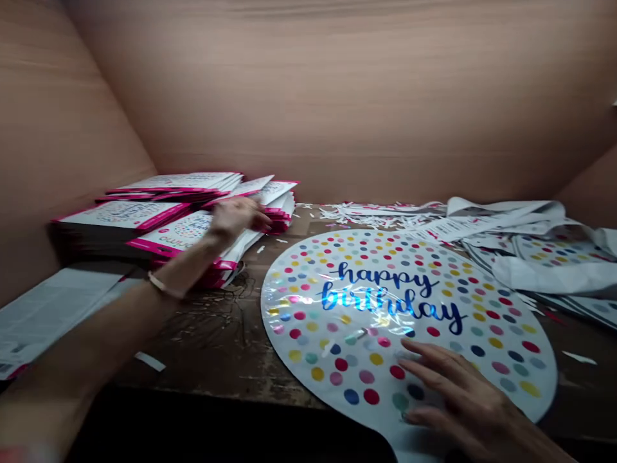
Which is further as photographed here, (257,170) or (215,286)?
(257,170)

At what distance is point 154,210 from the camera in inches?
15.37

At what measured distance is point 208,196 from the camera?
1.451 ft

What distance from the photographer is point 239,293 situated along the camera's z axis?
0.361 metres

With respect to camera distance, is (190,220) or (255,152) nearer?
(190,220)

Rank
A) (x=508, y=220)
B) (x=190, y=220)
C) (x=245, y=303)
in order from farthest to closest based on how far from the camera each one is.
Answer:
1. (x=508, y=220)
2. (x=190, y=220)
3. (x=245, y=303)

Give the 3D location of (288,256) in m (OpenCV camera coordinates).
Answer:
(-0.046, 0.072, 0.446)

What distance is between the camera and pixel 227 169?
61.7 cm

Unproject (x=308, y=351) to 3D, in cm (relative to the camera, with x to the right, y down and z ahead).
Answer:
(-0.1, 21.7, 27.8)

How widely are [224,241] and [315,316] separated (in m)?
0.214

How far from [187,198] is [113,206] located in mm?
150

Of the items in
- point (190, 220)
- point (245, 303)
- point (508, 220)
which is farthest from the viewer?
point (508, 220)

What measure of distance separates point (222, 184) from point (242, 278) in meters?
0.300

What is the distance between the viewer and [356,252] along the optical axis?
18.23 inches

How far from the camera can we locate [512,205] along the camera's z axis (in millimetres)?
597

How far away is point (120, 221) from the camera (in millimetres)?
349

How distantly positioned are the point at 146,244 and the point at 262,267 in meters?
0.209

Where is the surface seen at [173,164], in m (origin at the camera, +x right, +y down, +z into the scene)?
(-0.432, -0.285, 0.624)

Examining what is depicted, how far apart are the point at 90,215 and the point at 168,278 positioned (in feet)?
1.034

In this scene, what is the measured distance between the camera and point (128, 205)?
1.331 feet

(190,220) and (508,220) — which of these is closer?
(190,220)

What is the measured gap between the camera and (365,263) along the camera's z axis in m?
0.434

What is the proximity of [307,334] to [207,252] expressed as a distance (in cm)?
21.4
